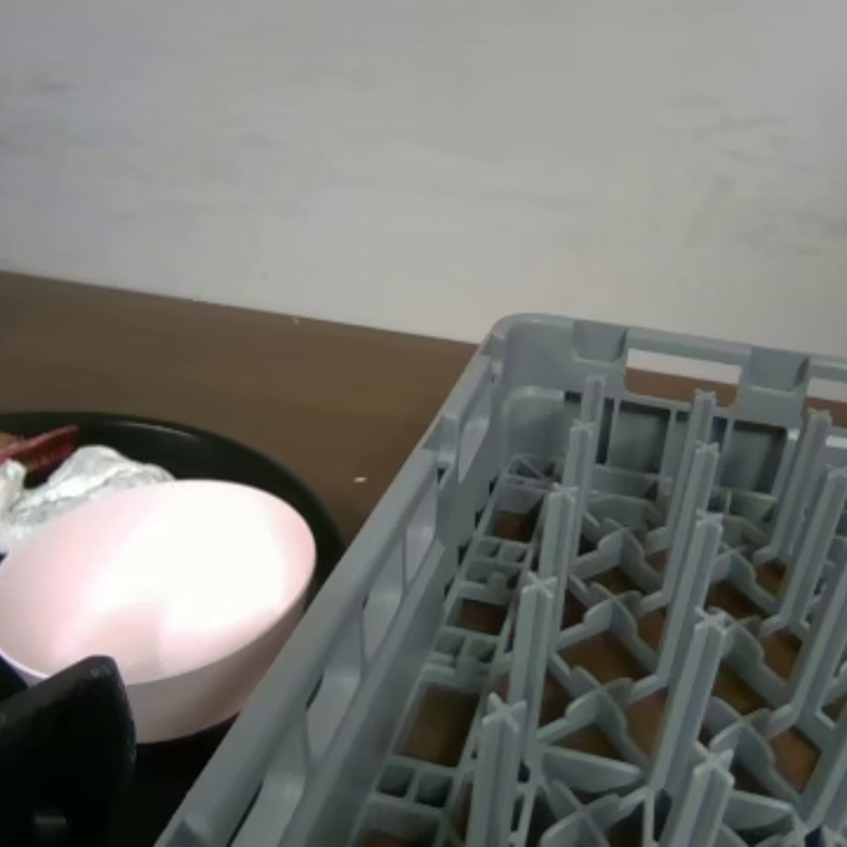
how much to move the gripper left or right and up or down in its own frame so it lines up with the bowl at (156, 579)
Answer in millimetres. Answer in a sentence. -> You'd move 150mm to the left and 136mm down.
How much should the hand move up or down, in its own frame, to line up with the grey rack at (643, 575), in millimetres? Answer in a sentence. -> The gripper should go 150mm down.
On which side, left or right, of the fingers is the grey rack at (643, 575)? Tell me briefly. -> Right, no doubt.
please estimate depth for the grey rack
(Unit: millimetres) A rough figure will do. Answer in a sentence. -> That's 369mm.
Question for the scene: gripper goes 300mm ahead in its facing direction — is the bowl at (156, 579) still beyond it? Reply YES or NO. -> NO
